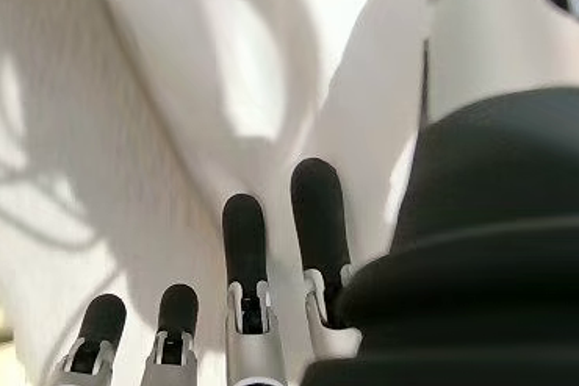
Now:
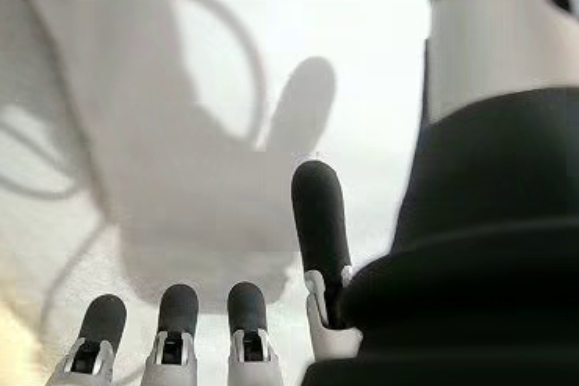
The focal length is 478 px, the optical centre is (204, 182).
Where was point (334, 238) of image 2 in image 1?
on the gripper
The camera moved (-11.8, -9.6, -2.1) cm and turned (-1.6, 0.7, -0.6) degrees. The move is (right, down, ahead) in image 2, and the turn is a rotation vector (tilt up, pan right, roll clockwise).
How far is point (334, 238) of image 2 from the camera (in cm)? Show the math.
In image 1: it moves with the camera, so can't triangulate
Estimated depth ~ 11.1 cm
